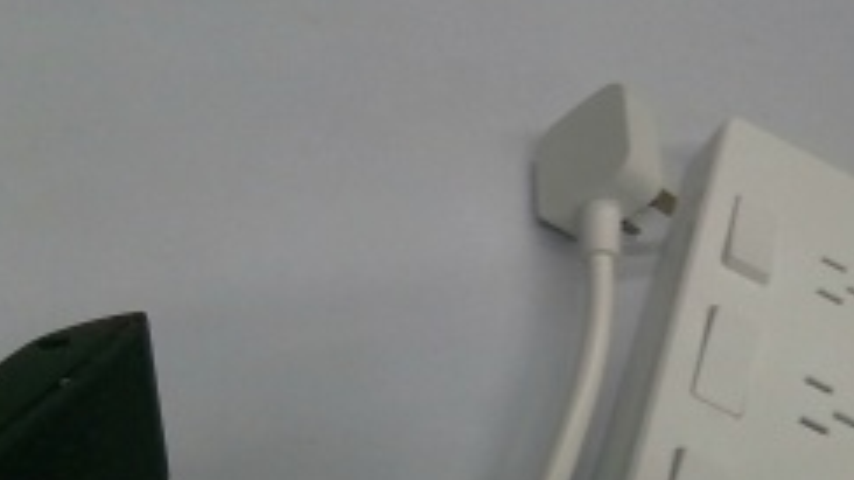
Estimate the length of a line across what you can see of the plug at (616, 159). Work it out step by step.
True size ~ 3.8 cm
Endpoints: (536, 181), (661, 147)
Apparent size = sqrt((661 - 536)**2 + (181 - 147)**2) = 130 px
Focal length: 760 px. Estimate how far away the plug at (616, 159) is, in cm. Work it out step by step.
Depth = focal length * true size / apparent size = 760 * 3.8 / 130 = 22.2 cm
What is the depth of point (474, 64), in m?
0.256
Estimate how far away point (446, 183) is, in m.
0.228
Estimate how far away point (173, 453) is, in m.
0.169
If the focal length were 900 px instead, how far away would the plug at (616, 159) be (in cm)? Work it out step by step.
Depth = focal length * true size / apparent size = 900 * 3.8 / 130 = 26.3 cm
